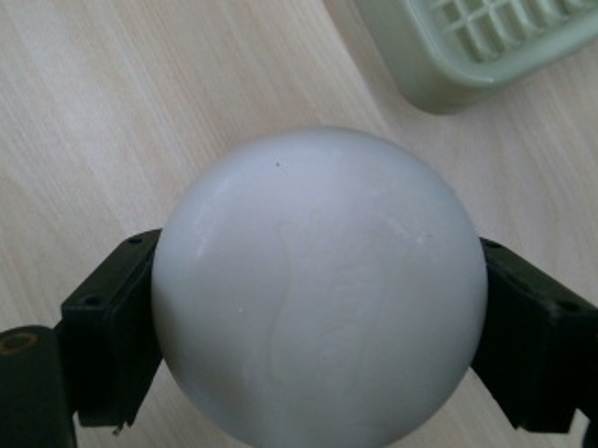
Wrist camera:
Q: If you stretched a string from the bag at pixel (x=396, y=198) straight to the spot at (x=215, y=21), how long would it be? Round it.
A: Not in frame
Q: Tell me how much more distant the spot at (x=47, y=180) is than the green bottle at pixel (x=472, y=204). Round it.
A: No green bottle in this image
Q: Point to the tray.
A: (x=488, y=43)
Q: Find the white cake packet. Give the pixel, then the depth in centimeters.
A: Not in this picture
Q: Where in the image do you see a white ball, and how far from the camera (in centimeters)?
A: (x=318, y=284), 7 cm
